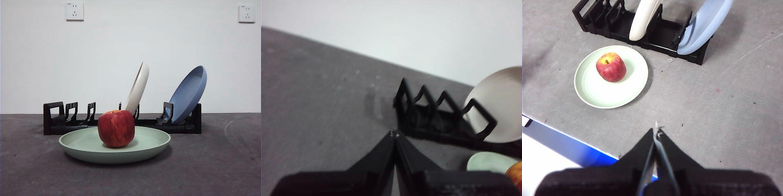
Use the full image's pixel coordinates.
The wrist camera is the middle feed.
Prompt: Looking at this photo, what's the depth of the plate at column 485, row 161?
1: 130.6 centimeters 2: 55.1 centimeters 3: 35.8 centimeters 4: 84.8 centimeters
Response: 3

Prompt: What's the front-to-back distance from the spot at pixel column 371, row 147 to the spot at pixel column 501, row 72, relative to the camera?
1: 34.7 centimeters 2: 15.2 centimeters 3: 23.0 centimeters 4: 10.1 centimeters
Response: 2

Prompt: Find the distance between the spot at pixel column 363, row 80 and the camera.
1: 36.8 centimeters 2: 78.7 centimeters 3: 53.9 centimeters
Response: 3

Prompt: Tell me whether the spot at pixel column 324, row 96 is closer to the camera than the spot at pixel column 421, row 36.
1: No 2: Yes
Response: 2

